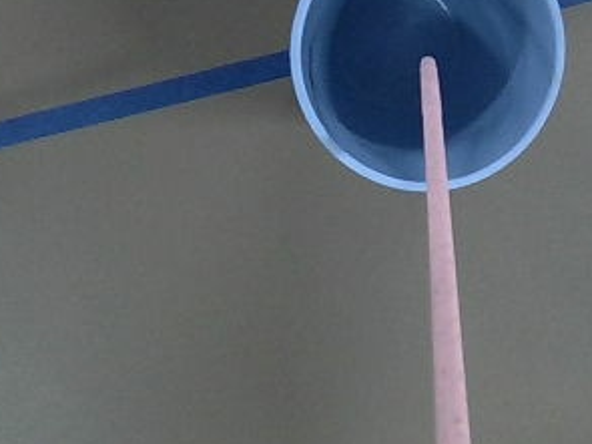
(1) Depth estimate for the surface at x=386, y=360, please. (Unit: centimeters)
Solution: 39.1 cm
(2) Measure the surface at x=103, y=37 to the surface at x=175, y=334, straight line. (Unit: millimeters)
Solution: 122 mm
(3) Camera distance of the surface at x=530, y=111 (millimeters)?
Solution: 274 mm
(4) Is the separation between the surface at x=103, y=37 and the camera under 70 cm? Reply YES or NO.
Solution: YES
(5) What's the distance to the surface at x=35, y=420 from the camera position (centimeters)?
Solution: 40.0 cm
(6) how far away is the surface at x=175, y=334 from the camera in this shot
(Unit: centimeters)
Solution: 39.1 cm
